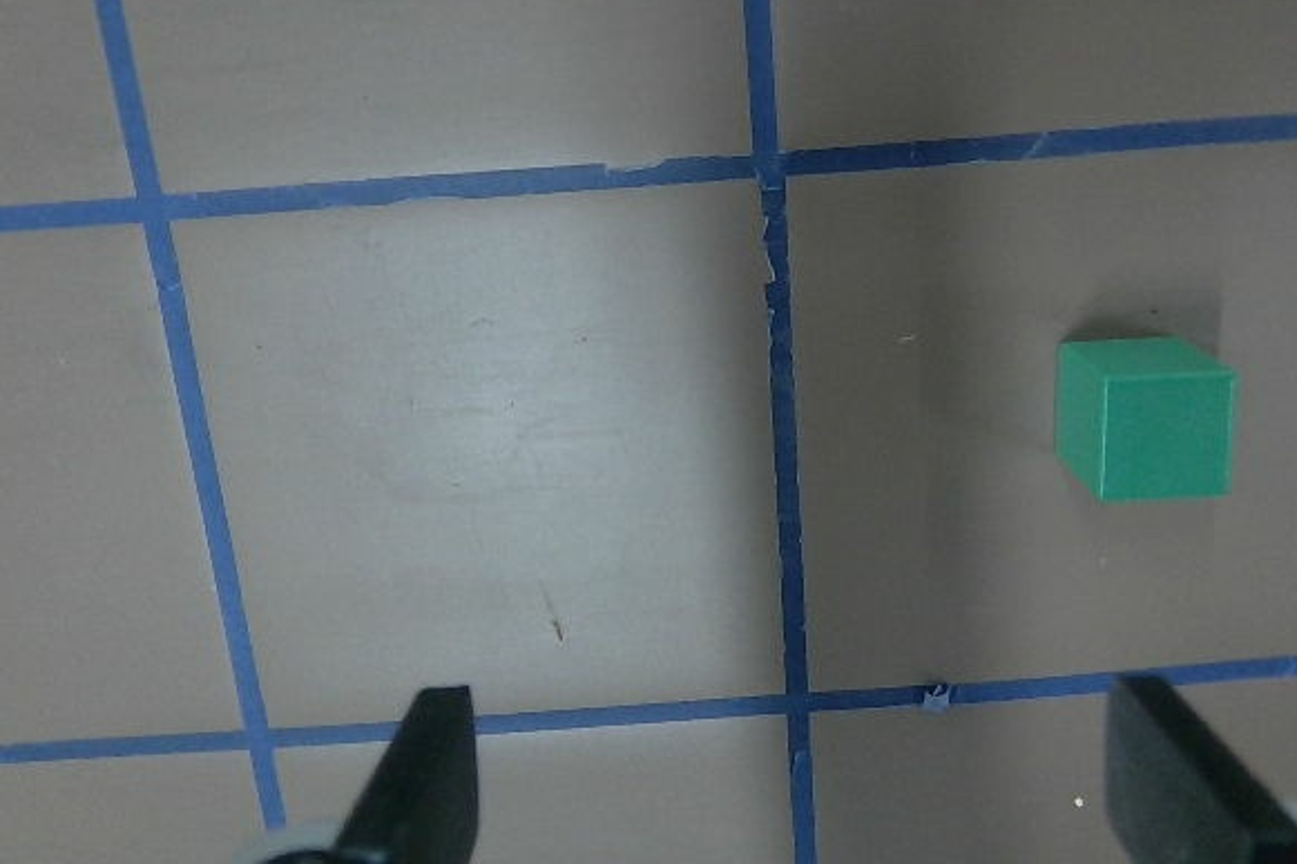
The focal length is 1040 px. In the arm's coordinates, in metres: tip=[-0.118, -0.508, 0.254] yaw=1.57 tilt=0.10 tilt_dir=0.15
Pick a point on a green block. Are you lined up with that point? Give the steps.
Green block: pixel (1146, 405)
Where the gripper would land: (726, 335)
Error right in the picture ≈ 0.150 m
Error up in the picture ≈ -0.019 m
Picture right, in the arm's axes = (cos(yaw), sin(yaw)) = (cos(1.57), sin(1.57)) = (0.001, 1.000)
Picture up, in the arm's axes = (-sin(yaw), cos(yaw)) = (-1.000, 0.001)
Move = error right * picture right + error up * picture up = 0.150 * (0.001, 1.000) + (-0.019) * (-1.000, 0.001) = (0.019, 0.150) m
Target = tip + move = (-0.118, -0.508) + (0.019, 0.150) = (-0.099, -0.358) m
Length of the move = sqrt(0.019^2 + 0.150^2) = 0.151 m
Lined up (within 0.02 m)? 0.151 >= 0.02, so no
